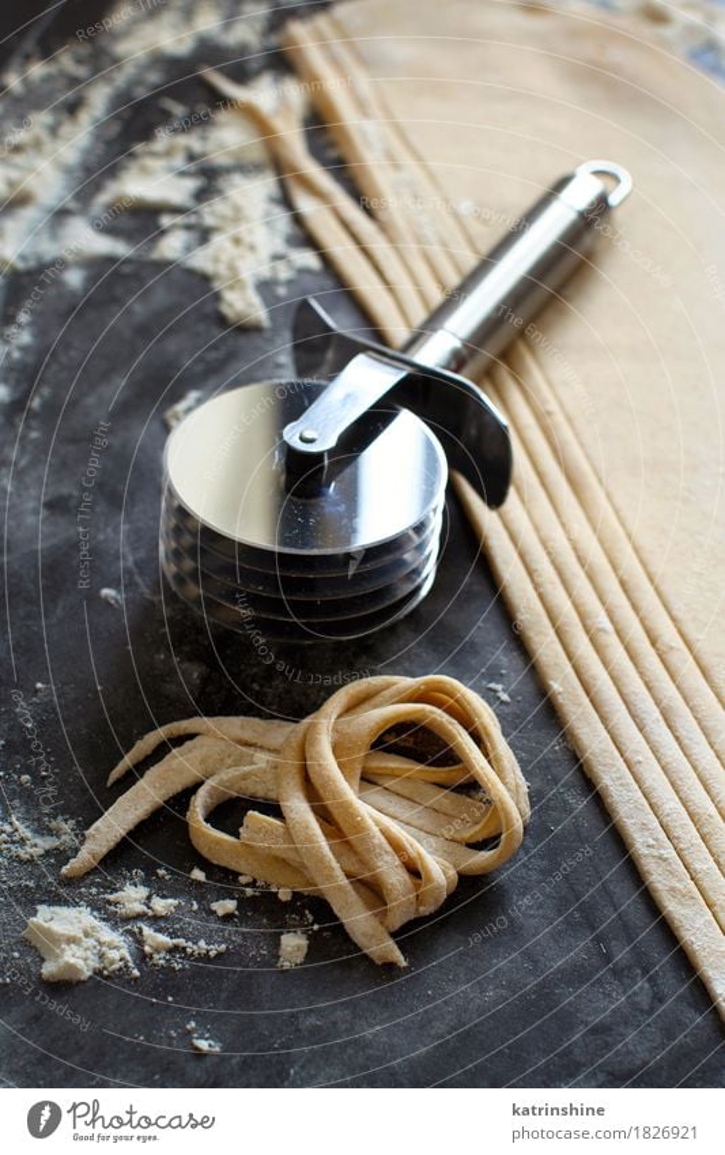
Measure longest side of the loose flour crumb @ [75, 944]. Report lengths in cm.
2.5 cm.
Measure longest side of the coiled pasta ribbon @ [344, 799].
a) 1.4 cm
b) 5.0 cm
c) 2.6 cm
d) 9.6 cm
d) 9.6 cm
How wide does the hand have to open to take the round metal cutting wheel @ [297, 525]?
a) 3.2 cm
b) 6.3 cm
b) 6.3 cm
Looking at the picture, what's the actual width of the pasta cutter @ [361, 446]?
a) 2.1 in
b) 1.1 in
a) 2.1 in
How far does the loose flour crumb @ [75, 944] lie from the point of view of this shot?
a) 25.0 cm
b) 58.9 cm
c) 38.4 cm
c) 38.4 cm
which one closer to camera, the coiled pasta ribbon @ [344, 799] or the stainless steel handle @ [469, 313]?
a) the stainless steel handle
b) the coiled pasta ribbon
b) the coiled pasta ribbon
